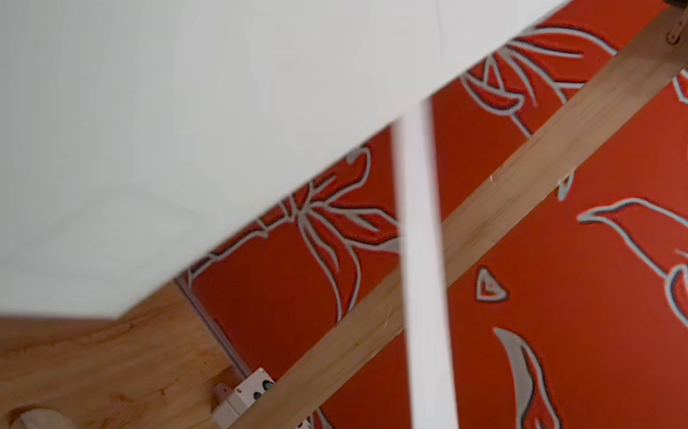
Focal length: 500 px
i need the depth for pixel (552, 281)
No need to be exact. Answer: Roughly 540 mm from the viewpoint.
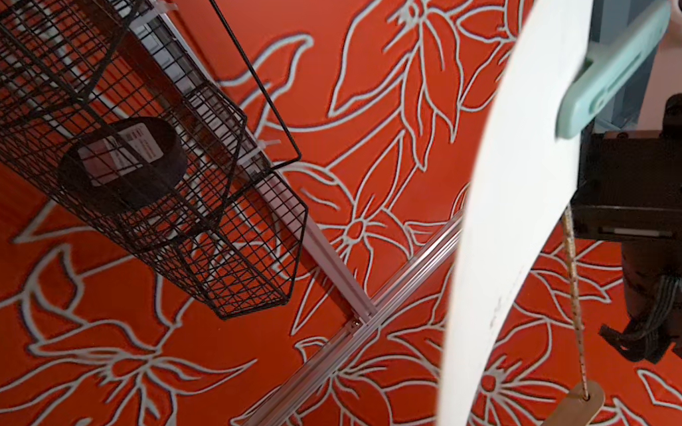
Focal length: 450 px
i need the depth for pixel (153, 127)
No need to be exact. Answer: Roughly 400 mm from the viewpoint.
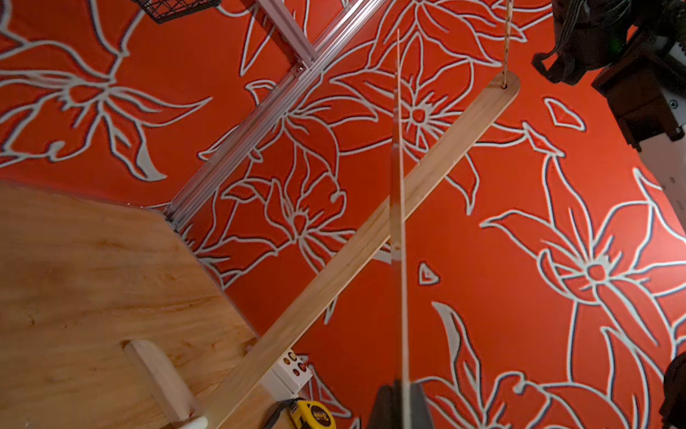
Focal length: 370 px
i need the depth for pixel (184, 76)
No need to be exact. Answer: Roughly 611 mm from the viewpoint.
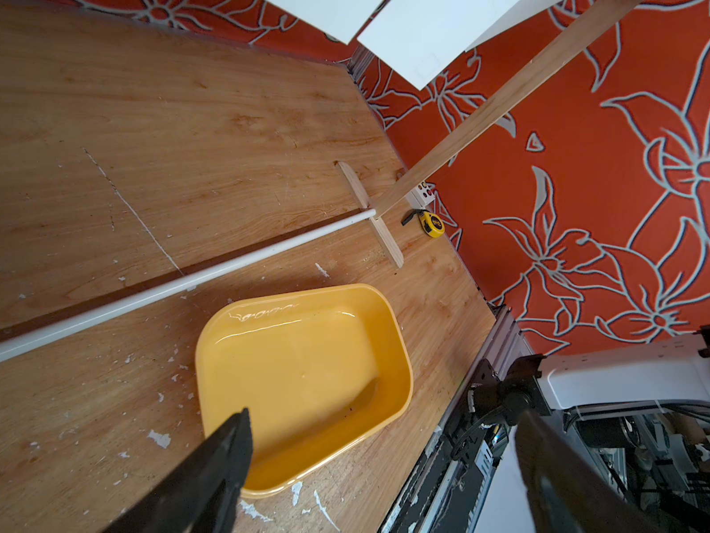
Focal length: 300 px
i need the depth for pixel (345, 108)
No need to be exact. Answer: Roughly 681 mm from the viewpoint.
